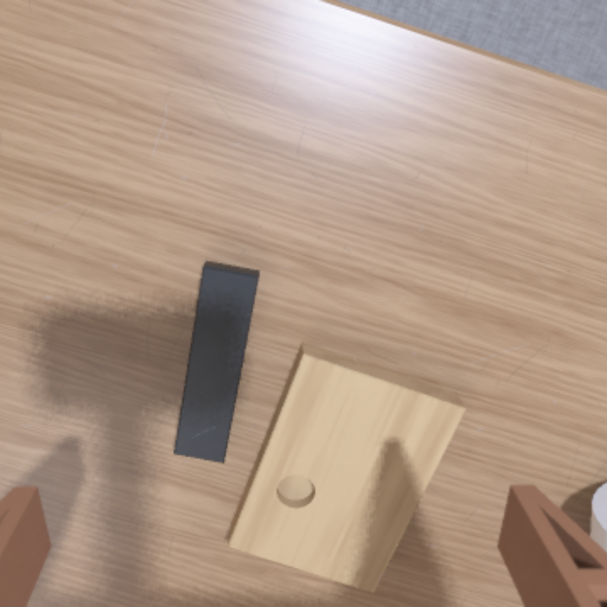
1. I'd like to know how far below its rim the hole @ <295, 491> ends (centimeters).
0.5
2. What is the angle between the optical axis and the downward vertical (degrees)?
17
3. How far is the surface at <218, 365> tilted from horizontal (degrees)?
0
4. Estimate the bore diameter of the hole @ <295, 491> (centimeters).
1.5
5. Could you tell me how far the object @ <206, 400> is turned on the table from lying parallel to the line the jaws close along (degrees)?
79
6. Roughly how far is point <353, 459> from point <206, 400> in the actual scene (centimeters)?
5.9
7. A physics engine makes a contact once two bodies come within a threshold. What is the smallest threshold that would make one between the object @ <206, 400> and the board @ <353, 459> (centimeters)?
1.2
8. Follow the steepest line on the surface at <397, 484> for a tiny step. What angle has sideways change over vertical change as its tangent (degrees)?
90
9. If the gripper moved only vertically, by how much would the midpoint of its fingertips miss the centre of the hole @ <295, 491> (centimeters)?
5.1
